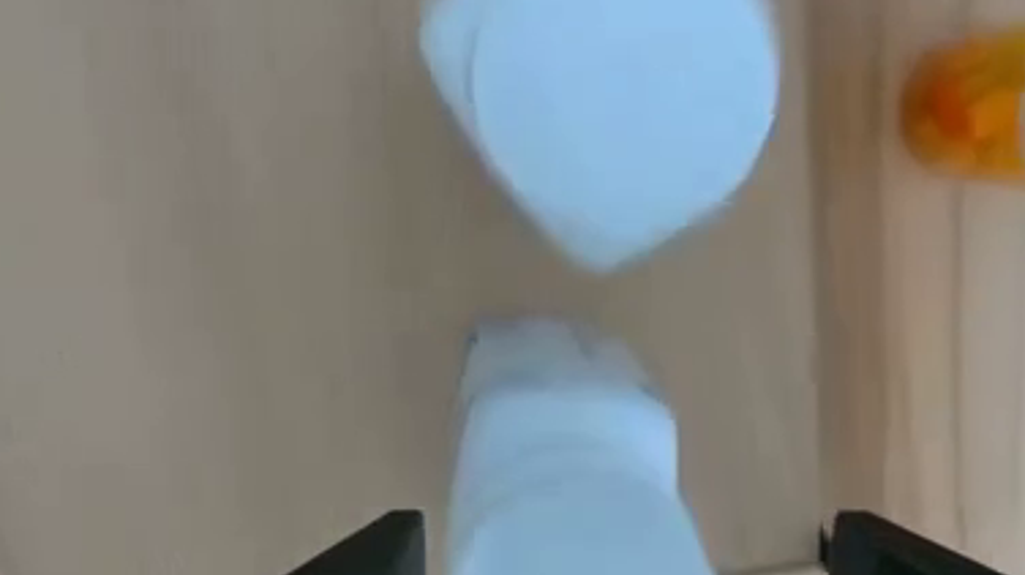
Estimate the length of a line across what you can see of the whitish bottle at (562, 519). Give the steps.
Real size ≈ 3.4 cm
Edges: (448, 519), (693, 519)
Size in pixels = 693 - 448 = 245 px
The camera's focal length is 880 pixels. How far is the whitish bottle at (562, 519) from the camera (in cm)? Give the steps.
Depth = focal length × real size / size in pixels = 880 × 3.4 / 245 = 12.2 cm
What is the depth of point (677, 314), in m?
0.20
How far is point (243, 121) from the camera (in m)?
0.18
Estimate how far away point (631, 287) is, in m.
0.20
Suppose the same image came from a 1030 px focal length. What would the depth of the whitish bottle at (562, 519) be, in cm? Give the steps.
Depth = focal length × real size / size in pixels = 1030 × 3.4 / 245 = 14.3 cm
